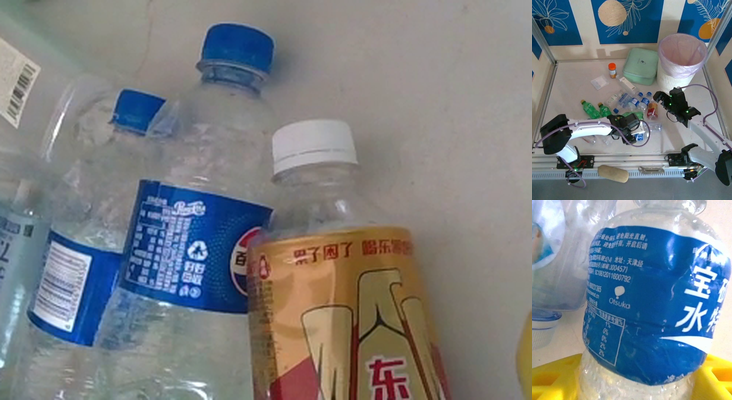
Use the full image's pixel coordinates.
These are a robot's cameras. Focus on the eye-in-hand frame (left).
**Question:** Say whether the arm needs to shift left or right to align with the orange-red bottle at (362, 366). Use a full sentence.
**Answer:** The side of the gripper that the orange-red bottle at (362, 366) is on is the right.

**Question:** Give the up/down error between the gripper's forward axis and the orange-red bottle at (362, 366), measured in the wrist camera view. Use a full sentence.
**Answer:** In the gripper's frame, the orange-red bottle at (362, 366) sits relative to its pointing line, up or down, at 6.1 cm down.

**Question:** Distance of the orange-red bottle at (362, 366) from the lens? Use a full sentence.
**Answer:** The distance between the lens and the orange-red bottle at (362, 366) is 16.3 cm.

